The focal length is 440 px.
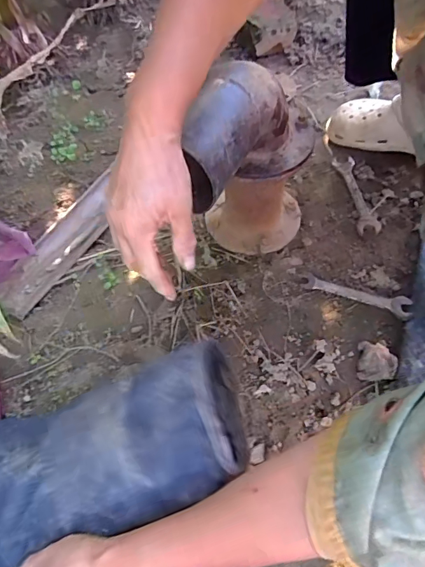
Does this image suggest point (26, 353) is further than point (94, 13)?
No

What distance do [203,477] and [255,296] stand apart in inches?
12.05

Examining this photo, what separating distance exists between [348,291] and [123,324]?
32.4cm

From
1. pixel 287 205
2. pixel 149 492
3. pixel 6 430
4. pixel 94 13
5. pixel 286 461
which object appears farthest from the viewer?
pixel 94 13

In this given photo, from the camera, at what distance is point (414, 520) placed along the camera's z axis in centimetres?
25.6

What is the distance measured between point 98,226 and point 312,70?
56.3 cm

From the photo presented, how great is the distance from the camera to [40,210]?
0.732 metres

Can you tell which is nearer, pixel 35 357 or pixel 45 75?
pixel 35 357

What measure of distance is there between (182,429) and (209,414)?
27mm

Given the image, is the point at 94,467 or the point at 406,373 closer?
the point at 94,467

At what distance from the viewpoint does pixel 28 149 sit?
31.88 inches

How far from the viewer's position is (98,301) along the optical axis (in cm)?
64.2

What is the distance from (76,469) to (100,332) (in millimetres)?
250

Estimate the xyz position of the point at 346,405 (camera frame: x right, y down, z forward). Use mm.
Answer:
(169, 154, 545)

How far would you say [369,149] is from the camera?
772mm

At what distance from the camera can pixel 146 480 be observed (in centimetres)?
36.7

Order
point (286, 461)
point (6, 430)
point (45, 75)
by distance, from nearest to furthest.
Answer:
point (286, 461) < point (6, 430) < point (45, 75)

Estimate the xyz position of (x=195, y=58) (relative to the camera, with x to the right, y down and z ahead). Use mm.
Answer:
(-13, -170, 335)

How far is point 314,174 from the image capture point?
2.519 ft

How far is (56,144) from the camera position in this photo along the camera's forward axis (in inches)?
32.43

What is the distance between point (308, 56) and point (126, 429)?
86.4 cm

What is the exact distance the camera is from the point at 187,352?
38.2 cm

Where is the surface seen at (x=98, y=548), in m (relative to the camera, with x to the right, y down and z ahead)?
(-0.095, 0.221, 0.363)
